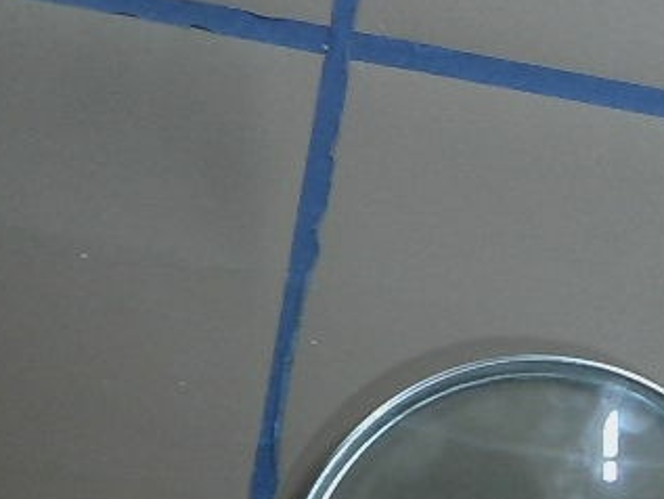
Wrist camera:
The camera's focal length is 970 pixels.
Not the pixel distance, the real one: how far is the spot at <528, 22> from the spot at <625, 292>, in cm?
~10.0cm
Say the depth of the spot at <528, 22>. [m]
~0.338m
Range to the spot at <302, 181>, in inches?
~13.2in
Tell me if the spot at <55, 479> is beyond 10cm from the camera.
yes
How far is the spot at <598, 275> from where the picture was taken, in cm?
~33.1cm
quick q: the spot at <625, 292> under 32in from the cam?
yes
